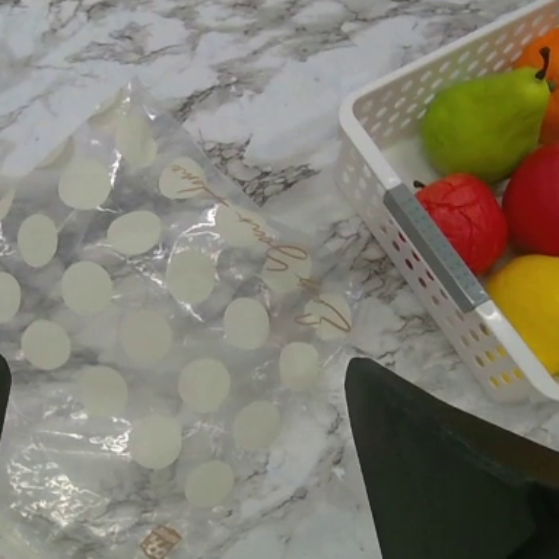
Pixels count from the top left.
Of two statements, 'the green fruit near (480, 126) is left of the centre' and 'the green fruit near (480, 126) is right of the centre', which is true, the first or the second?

The second.

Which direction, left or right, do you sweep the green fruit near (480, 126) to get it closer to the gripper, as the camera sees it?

Left.

